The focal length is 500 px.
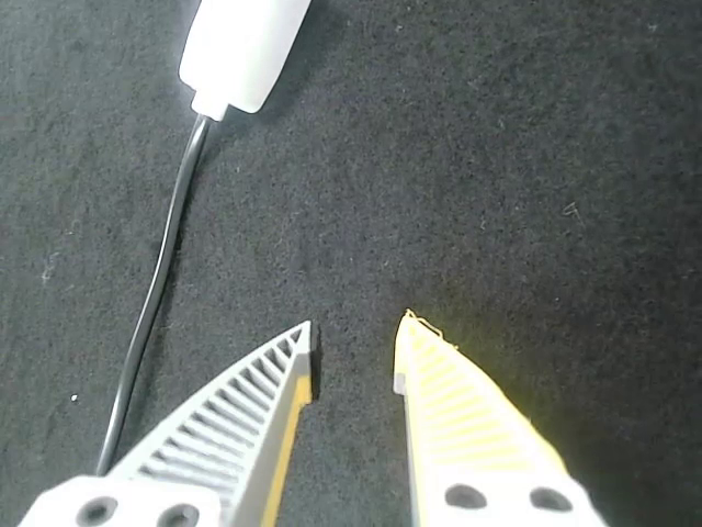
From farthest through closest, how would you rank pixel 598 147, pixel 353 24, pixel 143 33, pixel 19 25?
pixel 19 25 > pixel 143 33 > pixel 353 24 > pixel 598 147

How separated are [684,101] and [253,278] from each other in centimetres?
13.9

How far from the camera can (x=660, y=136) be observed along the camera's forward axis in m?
0.137

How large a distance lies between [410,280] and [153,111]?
128 mm

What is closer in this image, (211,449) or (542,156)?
(211,449)

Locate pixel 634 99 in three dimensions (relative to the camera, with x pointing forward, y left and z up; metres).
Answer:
(0.142, -0.084, 0.044)

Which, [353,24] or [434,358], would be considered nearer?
[434,358]

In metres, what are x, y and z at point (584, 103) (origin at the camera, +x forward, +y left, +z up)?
(0.146, -0.071, 0.045)

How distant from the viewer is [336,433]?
6.03 inches

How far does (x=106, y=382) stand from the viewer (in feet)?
0.611

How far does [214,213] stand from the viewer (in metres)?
0.184

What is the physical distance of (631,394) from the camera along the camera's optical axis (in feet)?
0.422

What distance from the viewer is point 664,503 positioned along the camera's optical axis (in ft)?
0.400

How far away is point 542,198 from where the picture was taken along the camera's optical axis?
14.5 centimetres

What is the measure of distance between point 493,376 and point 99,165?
17.4 centimetres

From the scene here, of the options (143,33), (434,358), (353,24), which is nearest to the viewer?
(434,358)

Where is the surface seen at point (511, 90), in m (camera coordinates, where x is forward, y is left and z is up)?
(0.154, -0.053, 0.051)

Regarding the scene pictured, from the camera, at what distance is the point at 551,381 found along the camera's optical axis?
135 millimetres

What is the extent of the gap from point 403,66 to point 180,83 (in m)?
0.092

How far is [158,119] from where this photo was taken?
0.202 metres

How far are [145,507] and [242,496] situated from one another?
14 millimetres

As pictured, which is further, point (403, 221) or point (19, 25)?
point (19, 25)
